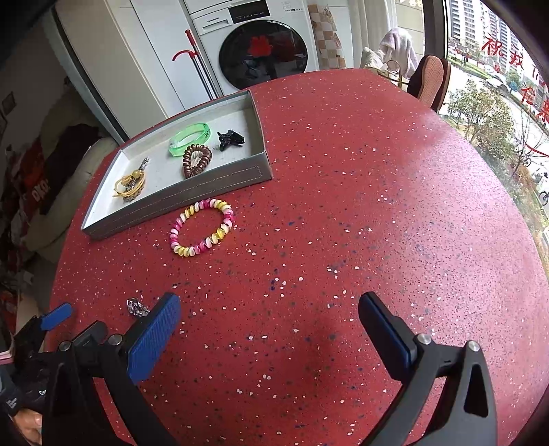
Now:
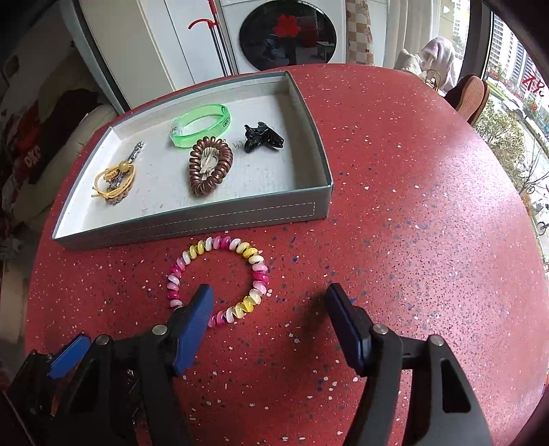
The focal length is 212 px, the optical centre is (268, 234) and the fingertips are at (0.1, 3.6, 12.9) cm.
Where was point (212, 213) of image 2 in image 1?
[196, 183]
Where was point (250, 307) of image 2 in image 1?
[221, 235]
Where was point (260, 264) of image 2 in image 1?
[228, 209]
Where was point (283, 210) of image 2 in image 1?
[239, 175]
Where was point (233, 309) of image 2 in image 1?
[210, 238]
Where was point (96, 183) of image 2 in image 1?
[116, 186]
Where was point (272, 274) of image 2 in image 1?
[236, 216]
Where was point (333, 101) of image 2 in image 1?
[286, 105]
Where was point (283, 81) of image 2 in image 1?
[248, 98]
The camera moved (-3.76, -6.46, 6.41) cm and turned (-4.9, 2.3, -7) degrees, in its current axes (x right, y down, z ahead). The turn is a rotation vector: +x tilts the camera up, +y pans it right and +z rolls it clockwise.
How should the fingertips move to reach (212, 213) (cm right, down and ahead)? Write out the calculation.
In image 1: (196, 183)
Lens distortion: too large to triangulate
Depth by eye: about 13.0 cm
Right of the camera: about -3.6 cm
Down from the camera: about -1.3 cm
Offset = (right, down, depth) - fingertips = (-3.6, -1.3, 13.0) - (0.1, 3.6, 12.9) = (-3.7, -4.9, 0.1) cm
Between the fingers? no
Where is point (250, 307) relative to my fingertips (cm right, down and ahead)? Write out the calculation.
In image 1: (221, 235)
Lens distortion: small
Without the rotation = (221, 235) rotated by (4.9, -2.3, 7) degrees = (213, 210)
Shift in y = 210 - 307 = -97 px
Pixels from centre = 210 - 234 = -24 px
Depth = (focal length * move down - pixels from centre * move ahead) / shift = (212 * (-6.46) - (-24) * 6.41) / (-97) = (-1369.52 - (-153.84)) / (-97) = -1215.68 / (-97) = 12.5 cm
Right of the camera: about -1.2 cm
Down from the camera: about 4.5 cm
Offset = (right, down, depth) - fingertips = (-1.2, 4.5, 12.5) - (0.1, 3.6, 12.9) = (-1.3, 0.9, -0.4) cm
Between the fingers? yes
